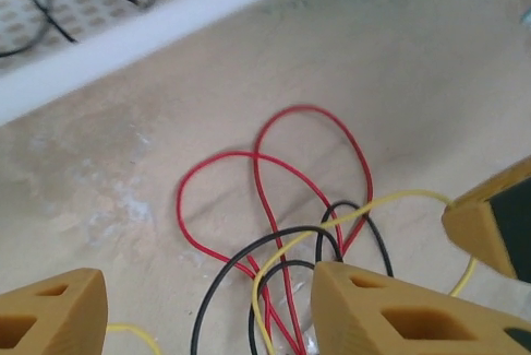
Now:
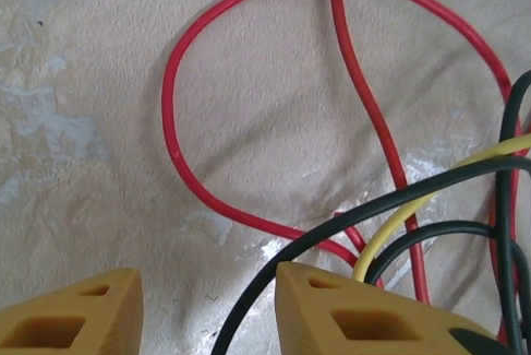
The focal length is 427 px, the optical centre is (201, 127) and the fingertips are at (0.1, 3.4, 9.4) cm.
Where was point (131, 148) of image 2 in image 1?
[162, 217]
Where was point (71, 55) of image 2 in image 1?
[143, 176]
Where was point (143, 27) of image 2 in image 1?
[173, 168]
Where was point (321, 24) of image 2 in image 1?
[249, 175]
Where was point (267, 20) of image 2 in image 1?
[225, 170]
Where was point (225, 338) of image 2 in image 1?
[201, 313]
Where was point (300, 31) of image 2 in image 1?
[240, 176]
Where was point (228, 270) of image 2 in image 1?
[200, 281]
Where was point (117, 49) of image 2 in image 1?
[162, 176]
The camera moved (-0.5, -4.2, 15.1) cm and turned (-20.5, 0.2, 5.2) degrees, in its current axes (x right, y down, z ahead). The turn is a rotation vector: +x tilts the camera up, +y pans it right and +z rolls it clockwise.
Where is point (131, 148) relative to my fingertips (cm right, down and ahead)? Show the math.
In image 1: (162, 217)
Lens distortion: small
With the camera's turn undone = (162, 217) rotated by (20.5, -0.2, -5.2) degrees = (162, 66)
Shift in y = 66 - 148 = -82 px
Pixels from centre = 66 - 127 = -61 px
Depth = (focal length × move down - pixels from centre × move ahead) / shift = (427 × (-4.2) - (-61) × 15.1) / (-82) = (-1793.4 - (-921.1)) / (-82) = -872.3 / (-82) = 10.6 cm
Right of the camera = (x - centre x) × depth / focal length = (131 - 201) × 10.6 / 427 = -1.7 cm
Down from the camera = (y - centre y) × depth / focal length = (148 - 127) × 10.6 / 427 = 0.5 cm
Offset = (right, down, depth) - fingertips = (-1.7, 0.5, 10.6) - (0.1, 3.4, 9.4) = (-1.8, -2.9, 1.2) cm
Between the fingers? no
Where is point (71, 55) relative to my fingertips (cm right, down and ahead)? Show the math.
In image 1: (143, 176)
Lens distortion: small
With the camera's turn undone = (143, 176) rotated by (20.5, -0.2, -5.2) degrees = (138, 26)
Shift in x = 138 - 71 = 67 px
Pixels from centre = 138 - 201 = -63 px
Depth = (focal length × move right - pixels from centre × move ahead) / shift = (427 × (-0.5) - (-63) × 15.1) / 67 = (-213.5 - (-951.3)) / 67 = 737.8 / 67 = 11.0 cm
Right of the camera = (x - centre x) × depth / focal length = (71 - 201) × 11.0 / 427 = -3.3 cm
Down from the camera = (y - centre y) × depth / focal length = (55 - 127) × 11.0 / 427 = -1.9 cm
Offset = (right, down, depth) - fingertips = (-3.3, -1.9, 11.0) - (0.1, 3.4, 9.4) = (-3.4, -5.3, 1.6) cm
Between the fingers? no
